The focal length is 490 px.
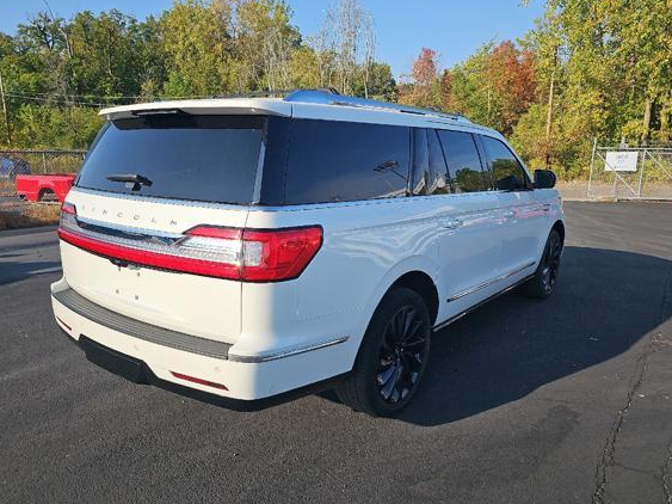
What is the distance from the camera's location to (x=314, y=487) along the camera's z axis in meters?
2.55

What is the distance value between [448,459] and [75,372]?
283 centimetres

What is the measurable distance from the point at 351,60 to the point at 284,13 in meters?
30.0

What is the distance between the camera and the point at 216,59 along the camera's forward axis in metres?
60.6

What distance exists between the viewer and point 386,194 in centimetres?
303

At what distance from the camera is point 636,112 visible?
88.4 feet

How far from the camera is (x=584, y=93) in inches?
1018

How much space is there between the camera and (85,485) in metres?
2.51

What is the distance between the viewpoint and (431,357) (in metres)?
4.24

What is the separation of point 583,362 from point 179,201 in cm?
359

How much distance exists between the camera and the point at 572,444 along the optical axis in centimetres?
298

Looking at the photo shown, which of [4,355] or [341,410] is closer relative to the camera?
[341,410]

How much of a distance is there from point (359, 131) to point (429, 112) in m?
1.11

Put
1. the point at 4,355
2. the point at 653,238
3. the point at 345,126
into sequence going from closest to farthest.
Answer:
the point at 345,126 < the point at 4,355 < the point at 653,238

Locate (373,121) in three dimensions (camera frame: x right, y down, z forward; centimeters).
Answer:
(23, -81, 306)

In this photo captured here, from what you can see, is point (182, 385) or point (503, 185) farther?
point (503, 185)

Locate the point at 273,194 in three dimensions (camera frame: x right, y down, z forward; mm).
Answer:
(-295, -274, 2341)

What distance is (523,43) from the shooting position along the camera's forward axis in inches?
1119

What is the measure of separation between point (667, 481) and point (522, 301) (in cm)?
344

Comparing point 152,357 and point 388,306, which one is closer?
point 152,357

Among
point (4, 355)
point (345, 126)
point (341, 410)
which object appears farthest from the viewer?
point (4, 355)

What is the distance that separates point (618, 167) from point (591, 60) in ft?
20.0

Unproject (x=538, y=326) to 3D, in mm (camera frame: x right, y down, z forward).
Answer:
(2102, 773, 5096)
